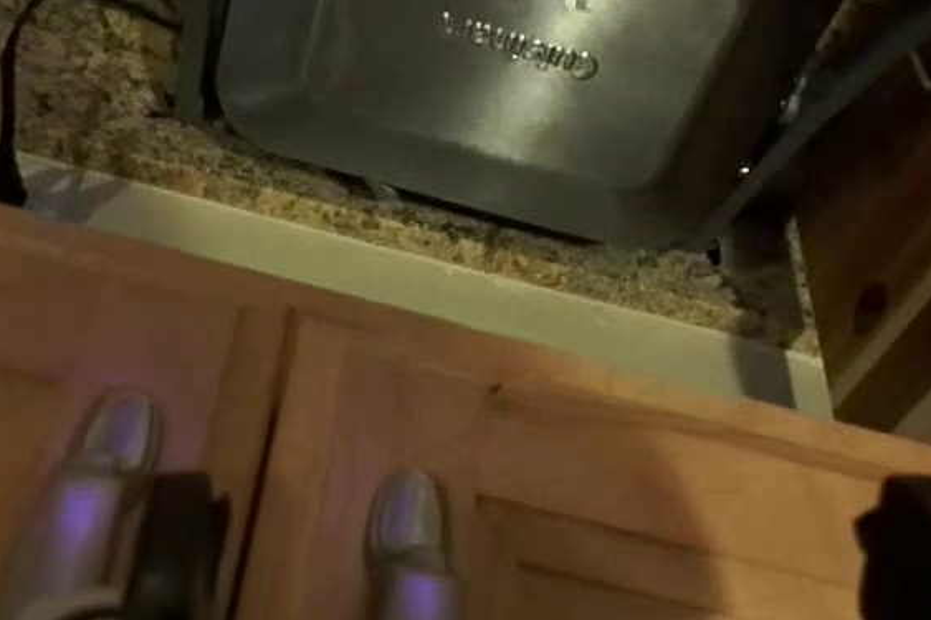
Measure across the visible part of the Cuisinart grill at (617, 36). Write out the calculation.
Real span ≈ 35.9 cm
Endpoints: (182, 36), (930, 36)
Span in pixels = 930 - 182 = 748 px
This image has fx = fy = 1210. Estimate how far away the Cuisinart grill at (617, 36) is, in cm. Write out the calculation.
Depth = focal length * real span / span in pixels = 1210 * 35.9 / 748 = 58.1 cm
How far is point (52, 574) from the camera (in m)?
0.176
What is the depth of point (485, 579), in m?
0.216
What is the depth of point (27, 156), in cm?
73.7
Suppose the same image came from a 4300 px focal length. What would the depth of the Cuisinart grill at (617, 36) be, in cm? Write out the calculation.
Depth = focal length * real span / span in pixels = 4300 * 35.9 / 748 = 206.4 cm
